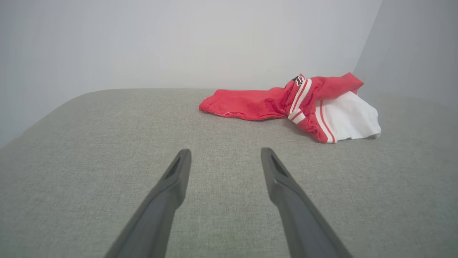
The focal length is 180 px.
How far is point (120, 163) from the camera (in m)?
0.236
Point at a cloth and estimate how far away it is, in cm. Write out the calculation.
Pixel: (318, 101)
Edges: (201, 111), (372, 107)
Apparent size = √((372 - 201)² + (111 - 107)²) = 171 px
Physical size ≈ 29.9 cm
Distance = focal length × physical size / apparent size = 180 × 29.9 / 171 = 31.5 cm
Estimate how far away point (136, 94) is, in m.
0.427
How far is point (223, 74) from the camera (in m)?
0.651
